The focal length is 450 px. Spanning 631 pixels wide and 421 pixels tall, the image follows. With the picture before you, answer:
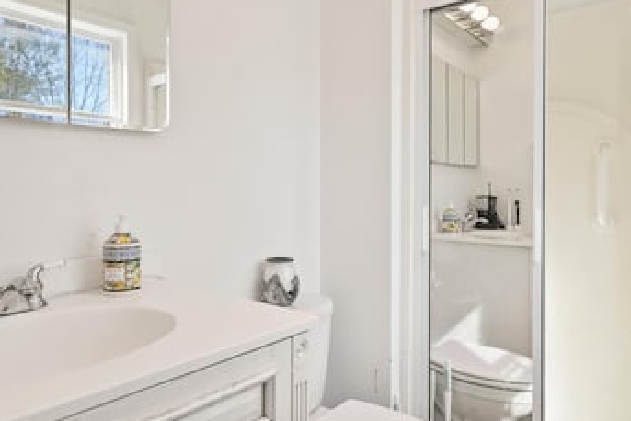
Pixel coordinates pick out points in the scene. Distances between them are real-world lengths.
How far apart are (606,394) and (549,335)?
1.41 feet

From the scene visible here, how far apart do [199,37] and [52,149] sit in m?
0.56

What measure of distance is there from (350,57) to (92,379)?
4.82 feet

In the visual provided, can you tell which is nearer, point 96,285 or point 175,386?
point 175,386

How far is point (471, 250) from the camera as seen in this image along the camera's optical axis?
75.5 inches

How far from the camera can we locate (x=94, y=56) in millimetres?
1074

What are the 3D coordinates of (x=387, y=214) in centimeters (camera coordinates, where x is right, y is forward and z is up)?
(25, 166, -1)

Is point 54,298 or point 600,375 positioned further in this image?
point 600,375

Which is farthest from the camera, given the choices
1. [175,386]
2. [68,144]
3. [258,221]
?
[258,221]

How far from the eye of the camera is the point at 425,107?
5.89 feet

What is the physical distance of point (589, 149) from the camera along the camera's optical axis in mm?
1829

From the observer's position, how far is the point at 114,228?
1.13 m

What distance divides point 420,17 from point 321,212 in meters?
0.85

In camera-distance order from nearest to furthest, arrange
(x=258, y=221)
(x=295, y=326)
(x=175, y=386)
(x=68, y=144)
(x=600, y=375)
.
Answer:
1. (x=175, y=386)
2. (x=295, y=326)
3. (x=68, y=144)
4. (x=258, y=221)
5. (x=600, y=375)

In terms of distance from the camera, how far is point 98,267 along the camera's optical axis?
108cm

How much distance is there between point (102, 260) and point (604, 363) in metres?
1.91

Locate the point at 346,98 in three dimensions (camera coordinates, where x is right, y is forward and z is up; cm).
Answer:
(11, 175, 44)

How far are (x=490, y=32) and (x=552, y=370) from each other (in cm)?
133

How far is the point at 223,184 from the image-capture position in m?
1.42

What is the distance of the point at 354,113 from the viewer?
1.74 metres

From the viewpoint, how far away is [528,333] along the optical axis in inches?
69.5

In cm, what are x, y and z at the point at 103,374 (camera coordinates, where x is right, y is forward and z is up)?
(-28, 60, -22)

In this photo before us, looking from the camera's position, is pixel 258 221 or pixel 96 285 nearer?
pixel 96 285
